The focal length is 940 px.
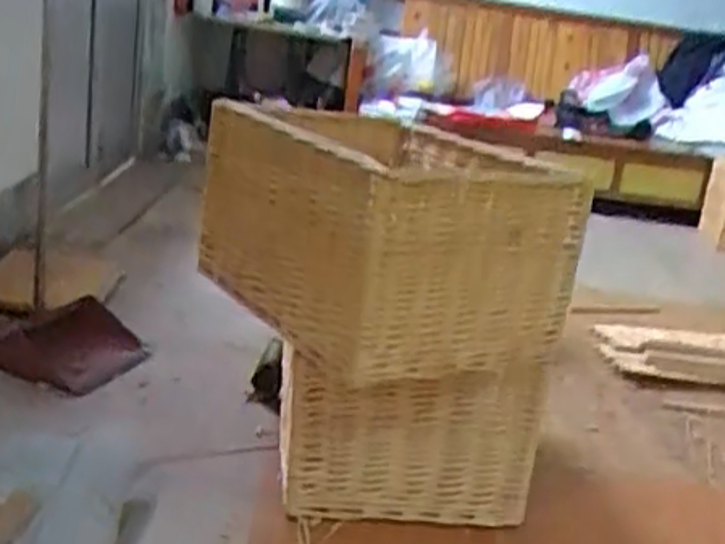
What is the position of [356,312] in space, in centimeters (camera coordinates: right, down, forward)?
(-0.8, 5.0, 116.3)

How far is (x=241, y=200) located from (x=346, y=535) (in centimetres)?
53.3

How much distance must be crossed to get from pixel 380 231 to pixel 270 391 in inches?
25.52

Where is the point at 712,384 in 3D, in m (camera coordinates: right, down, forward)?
(0.758, 0.244, 2.006)

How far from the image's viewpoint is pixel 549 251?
1.308 metres

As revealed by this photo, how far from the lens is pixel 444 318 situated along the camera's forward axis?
1.209 meters

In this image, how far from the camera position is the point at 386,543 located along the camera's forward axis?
1.381 meters

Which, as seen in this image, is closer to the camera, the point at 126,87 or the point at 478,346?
the point at 478,346

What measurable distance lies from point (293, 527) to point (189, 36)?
3.694ft

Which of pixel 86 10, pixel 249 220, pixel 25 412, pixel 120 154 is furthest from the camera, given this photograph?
pixel 120 154

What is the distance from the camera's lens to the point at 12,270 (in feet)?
5.302

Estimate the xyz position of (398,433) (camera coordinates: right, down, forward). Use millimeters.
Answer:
(50, 227, 1312)

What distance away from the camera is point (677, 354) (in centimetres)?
207.9

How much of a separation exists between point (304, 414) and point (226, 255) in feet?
0.814

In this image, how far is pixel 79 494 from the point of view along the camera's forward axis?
4.028ft

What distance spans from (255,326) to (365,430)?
1.633 ft

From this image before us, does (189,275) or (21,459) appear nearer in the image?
(21,459)

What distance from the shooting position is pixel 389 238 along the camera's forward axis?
110.3 cm

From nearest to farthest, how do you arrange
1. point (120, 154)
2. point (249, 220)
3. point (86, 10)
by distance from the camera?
point (249, 220), point (86, 10), point (120, 154)

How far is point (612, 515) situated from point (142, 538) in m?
0.699

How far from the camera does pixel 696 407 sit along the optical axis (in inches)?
76.69

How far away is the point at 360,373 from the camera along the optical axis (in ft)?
3.907

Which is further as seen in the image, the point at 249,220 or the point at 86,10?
the point at 86,10
